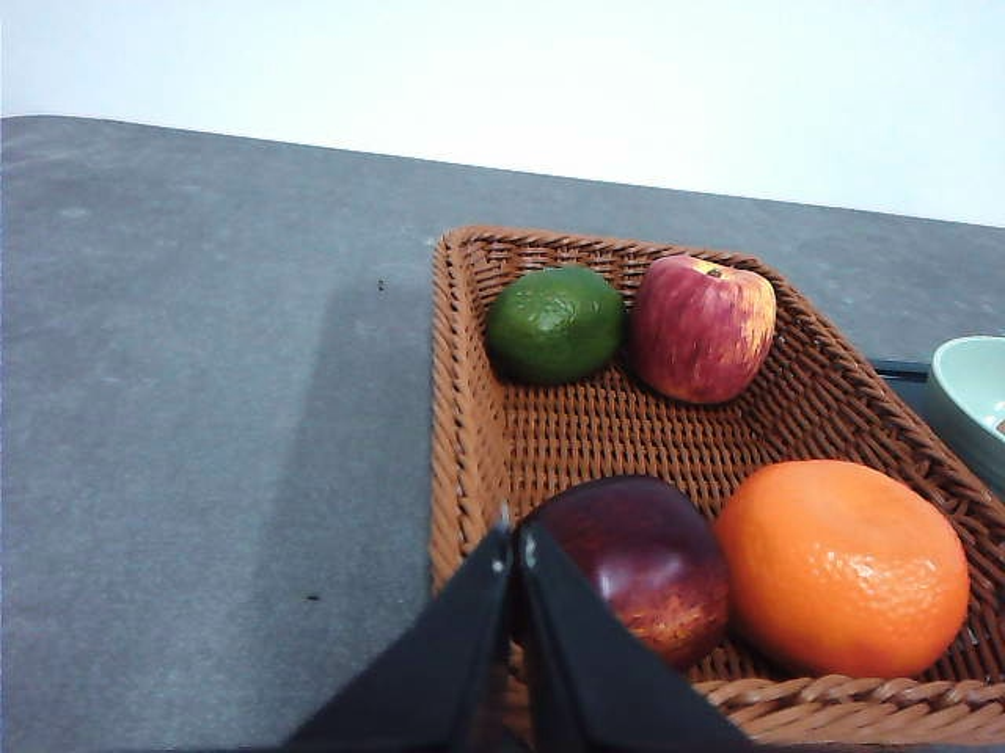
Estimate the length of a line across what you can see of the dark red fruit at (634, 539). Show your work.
True span ~ 5.9 cm
Endpoints: (583, 483), (723, 635)
Span in the image = sqrt((723 - 583)**2 + (635 - 483)**2) = 207 px
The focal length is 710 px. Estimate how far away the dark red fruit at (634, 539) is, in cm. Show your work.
Distance = focal length * true span / span in the image = 710 * 5.9 / 207 = 20.2 cm
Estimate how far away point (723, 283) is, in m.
0.338
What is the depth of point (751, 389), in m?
0.378
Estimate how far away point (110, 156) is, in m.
0.584
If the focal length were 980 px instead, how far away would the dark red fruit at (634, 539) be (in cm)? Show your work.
Distance = focal length * true span / span in the image = 980 * 5.9 / 207 = 27.9 cm
